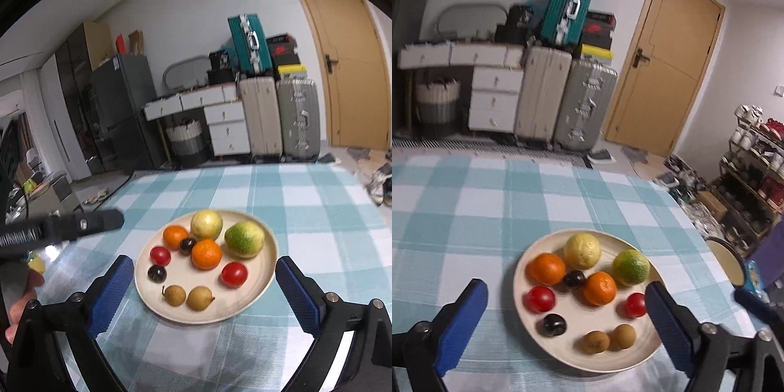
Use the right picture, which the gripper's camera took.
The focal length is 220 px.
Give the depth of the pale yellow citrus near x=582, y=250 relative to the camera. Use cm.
Somewhere near 28.2 cm.
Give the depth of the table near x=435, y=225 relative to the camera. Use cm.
Maybe 30.4 cm.
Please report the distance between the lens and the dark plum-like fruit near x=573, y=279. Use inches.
The depth is 10.5 in.
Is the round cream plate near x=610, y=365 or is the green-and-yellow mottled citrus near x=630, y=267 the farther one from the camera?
The farther one is the green-and-yellow mottled citrus.
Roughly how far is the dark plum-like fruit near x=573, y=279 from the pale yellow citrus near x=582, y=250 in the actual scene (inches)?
Looks like 1.6 in.
